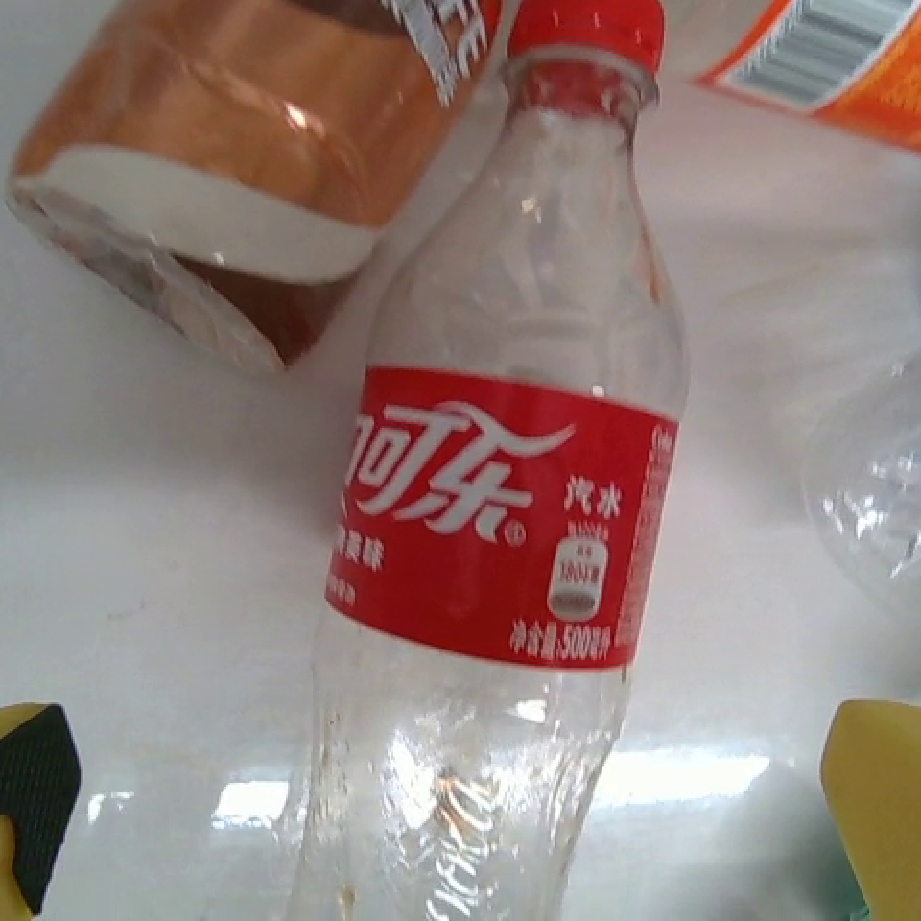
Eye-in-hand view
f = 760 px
**Question:** If crop_x is updated from the red-capped bottle at (524,398)'s center x to the brown Nescafe bottle at (227,152)'s center x, does the crop move toward the right or left?
a) left
b) right
**Answer:** a

**Question:** Which direction should a lid resting on the red-capped bottle at (524,398) be shifted in the image to cover the brown Nescafe bottle at (227,152) instead, right or left?
a) left
b) right
**Answer:** a

**Question:** Would a line sliding down from the top of the photo reach the brown Nescafe bottle at (227,152) before the red-capped bottle at (524,398)?
a) no
b) yes
**Answer:** b

**Question:** Rotating the picture 90 degrees counterclockwise, which would sit farther left, the red-capped bottle at (524,398) or the brown Nescafe bottle at (227,152)?
a) the brown Nescafe bottle
b) the red-capped bottle
**Answer:** a

